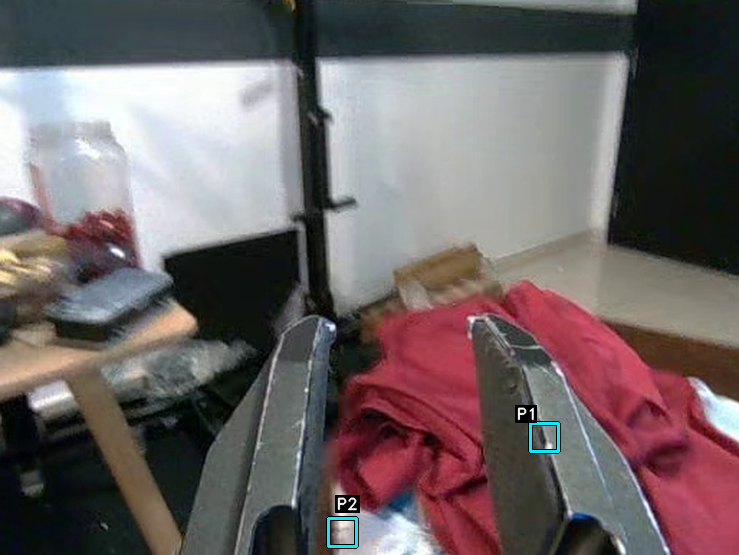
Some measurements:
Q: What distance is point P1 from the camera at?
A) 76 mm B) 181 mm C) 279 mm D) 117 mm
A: A
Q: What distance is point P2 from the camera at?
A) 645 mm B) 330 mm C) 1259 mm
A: B
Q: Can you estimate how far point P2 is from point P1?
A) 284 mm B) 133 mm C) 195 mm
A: A
